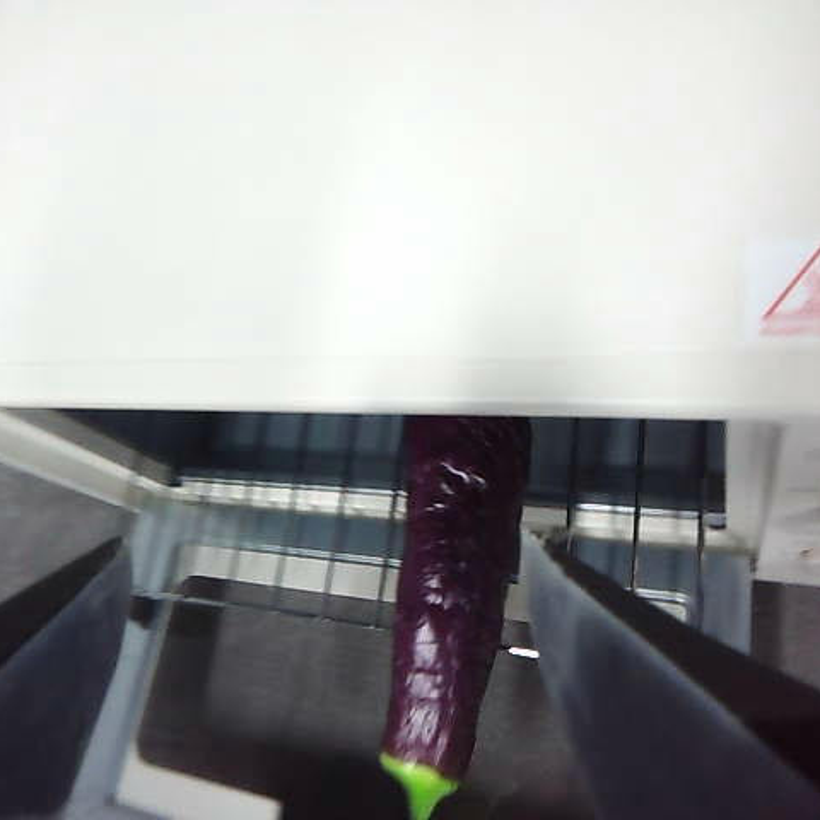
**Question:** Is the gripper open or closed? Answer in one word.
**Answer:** Open

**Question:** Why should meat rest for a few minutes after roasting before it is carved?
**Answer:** Resting helps the meat hold on to its juices when it is cut.

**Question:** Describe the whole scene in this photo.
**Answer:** A large plain white surface fills the upper half, with part of a red triangle marking at the right edge. Below it, a purple eggplant with a green stem end lies between two dark gripper fingers. Thin dark bars and a light-colored frame are visible behind it, above a dark area.

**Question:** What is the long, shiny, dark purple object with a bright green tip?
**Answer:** It is an eggplant.

**Question:** How big is the gap between the gripper tips and the eggplant near (x=458, y=566) (millimeters)?
**Answer:** The eggplant near (x=458, y=566) is 128 mm away.

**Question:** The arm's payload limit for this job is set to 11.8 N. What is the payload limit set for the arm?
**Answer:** 11.8 N

